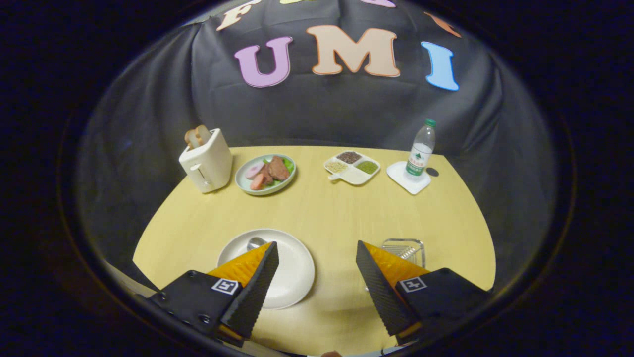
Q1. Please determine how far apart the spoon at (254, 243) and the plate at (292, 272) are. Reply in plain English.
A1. Approximately 4.4 inches.

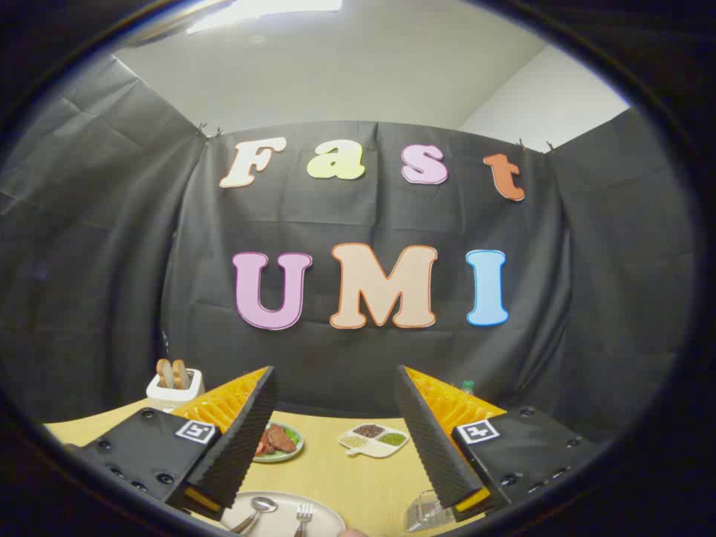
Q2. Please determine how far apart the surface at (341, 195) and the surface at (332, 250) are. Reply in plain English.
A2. Approximately 10.0 inches.

